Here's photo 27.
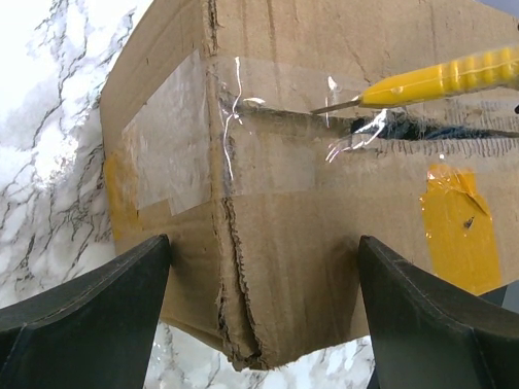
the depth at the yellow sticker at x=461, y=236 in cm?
18.1

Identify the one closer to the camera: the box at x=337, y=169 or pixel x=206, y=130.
pixel x=206, y=130

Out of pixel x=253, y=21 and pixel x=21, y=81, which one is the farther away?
pixel x=21, y=81

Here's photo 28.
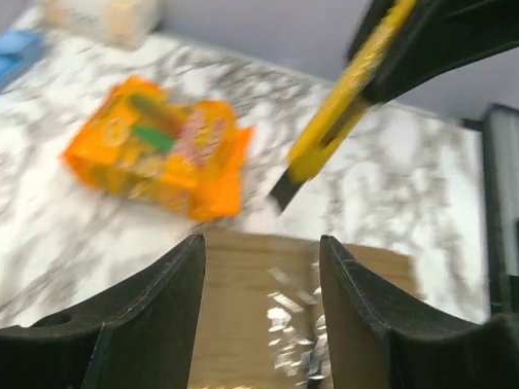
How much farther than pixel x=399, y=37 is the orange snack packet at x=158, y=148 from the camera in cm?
27.2

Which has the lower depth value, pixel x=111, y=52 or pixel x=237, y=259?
pixel x=237, y=259

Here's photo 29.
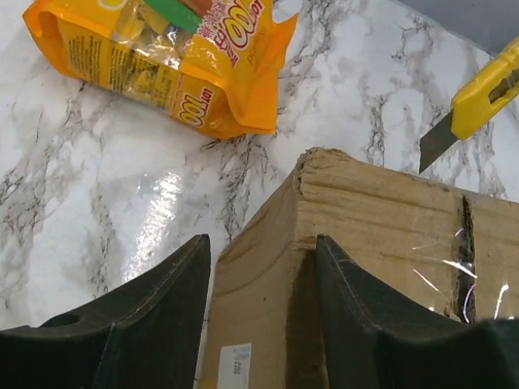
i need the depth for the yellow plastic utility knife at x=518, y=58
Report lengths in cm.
14.7

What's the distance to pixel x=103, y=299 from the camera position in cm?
9.1

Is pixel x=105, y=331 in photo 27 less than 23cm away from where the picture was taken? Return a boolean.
true

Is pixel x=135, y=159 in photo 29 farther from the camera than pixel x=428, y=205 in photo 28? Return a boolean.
false

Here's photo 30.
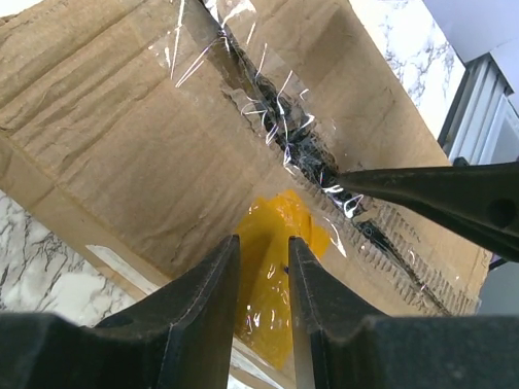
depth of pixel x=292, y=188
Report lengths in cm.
16.5

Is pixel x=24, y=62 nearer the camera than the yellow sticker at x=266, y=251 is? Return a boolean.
true

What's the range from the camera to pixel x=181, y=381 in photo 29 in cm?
10.8

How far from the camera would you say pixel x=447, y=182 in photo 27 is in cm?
18.1

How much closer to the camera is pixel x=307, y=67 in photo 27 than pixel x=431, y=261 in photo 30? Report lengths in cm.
6.5

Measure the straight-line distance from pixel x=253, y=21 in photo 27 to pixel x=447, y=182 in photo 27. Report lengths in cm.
11.3

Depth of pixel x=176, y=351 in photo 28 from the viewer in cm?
10.8

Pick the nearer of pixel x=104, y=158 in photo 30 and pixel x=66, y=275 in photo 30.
pixel x=104, y=158 in photo 30

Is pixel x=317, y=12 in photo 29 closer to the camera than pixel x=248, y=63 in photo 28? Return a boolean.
true

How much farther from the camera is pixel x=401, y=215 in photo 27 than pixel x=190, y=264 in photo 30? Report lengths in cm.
2.6

